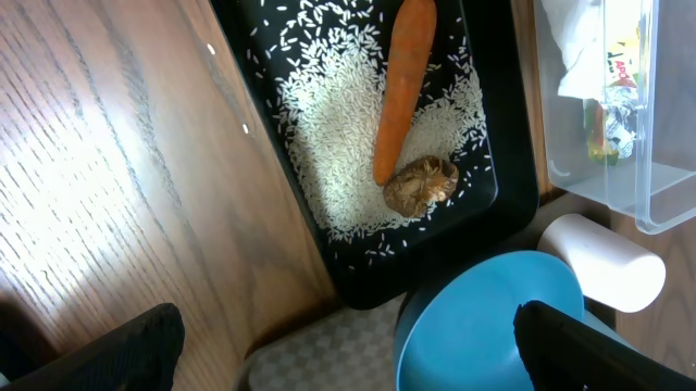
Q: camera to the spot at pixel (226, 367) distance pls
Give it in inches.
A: 11.8
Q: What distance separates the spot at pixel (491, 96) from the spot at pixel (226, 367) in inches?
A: 12.5
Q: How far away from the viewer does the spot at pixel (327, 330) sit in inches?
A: 12.4
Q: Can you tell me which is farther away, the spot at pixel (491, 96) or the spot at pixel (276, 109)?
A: spot at pixel (491, 96)
